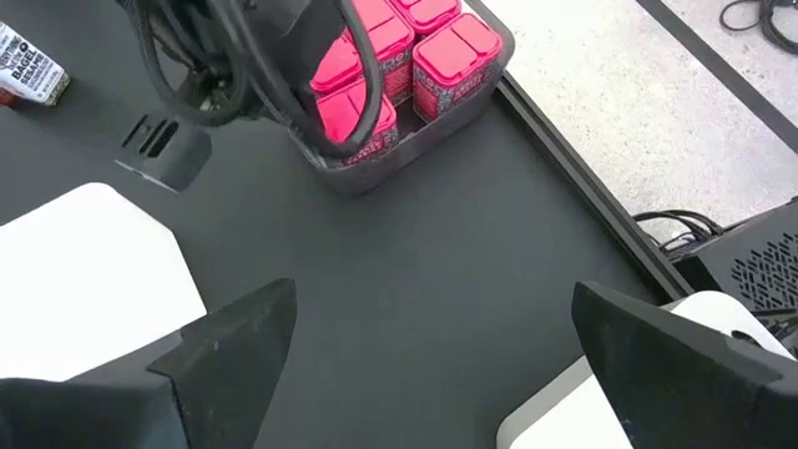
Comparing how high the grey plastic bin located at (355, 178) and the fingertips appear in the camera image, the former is higher.
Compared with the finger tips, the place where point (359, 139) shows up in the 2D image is higher.
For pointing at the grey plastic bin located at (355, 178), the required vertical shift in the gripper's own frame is down.
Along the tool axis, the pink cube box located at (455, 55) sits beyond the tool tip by 25.1 centimetres.
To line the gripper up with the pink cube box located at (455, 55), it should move 3.2 centimetres right and 7.0 centimetres up.
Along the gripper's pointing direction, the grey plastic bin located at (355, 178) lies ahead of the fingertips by 24.0 centimetres.
